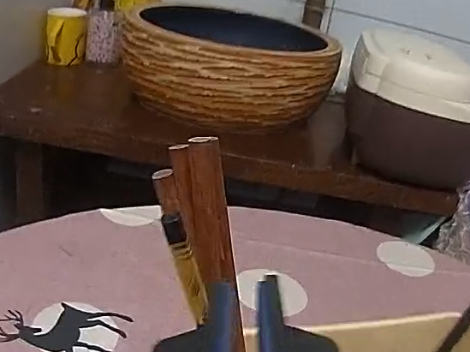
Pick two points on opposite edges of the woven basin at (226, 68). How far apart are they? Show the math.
Physical span ≈ 34.2 cm
Edge pixels: (123, 54), (331, 84)
Apparent span = √((331 − 123)² + (84 − 54)²) = 210 px
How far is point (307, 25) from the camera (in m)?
1.075
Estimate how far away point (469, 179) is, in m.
0.799
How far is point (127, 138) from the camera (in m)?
0.764
